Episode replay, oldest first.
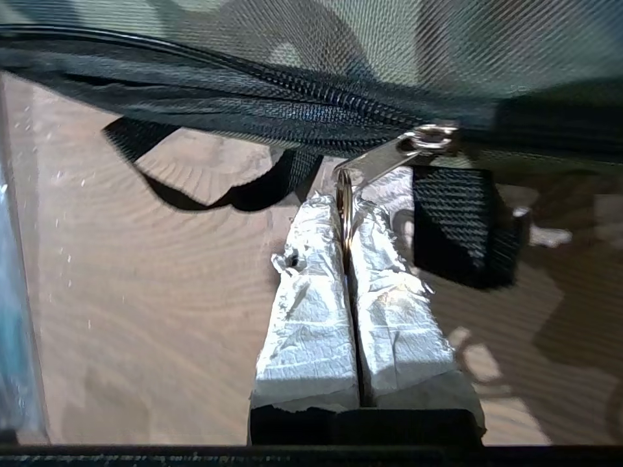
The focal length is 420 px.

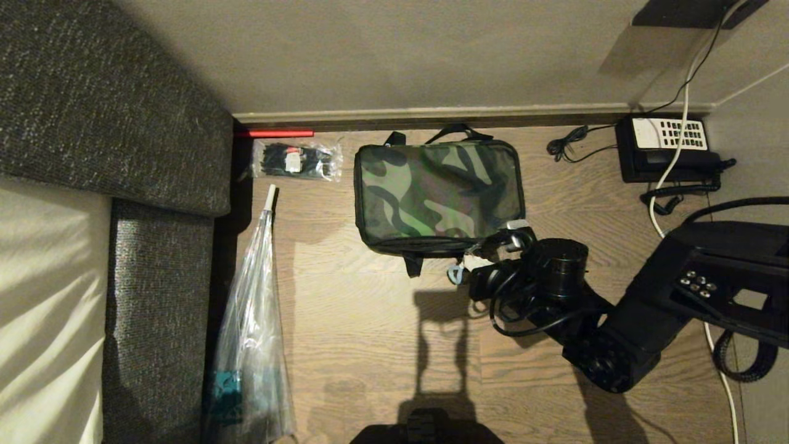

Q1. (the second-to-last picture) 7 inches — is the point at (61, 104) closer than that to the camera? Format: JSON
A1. {"result": false}

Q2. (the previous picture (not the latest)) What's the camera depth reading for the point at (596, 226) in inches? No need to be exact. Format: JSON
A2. {"result_in": 9}

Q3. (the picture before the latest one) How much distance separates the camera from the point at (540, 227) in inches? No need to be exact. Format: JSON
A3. {"result_in": 9}

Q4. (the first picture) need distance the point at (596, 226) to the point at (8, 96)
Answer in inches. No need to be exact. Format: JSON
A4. {"result_in": 20}

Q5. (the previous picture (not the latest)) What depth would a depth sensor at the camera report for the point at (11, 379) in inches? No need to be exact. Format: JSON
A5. {"result_in": 18}

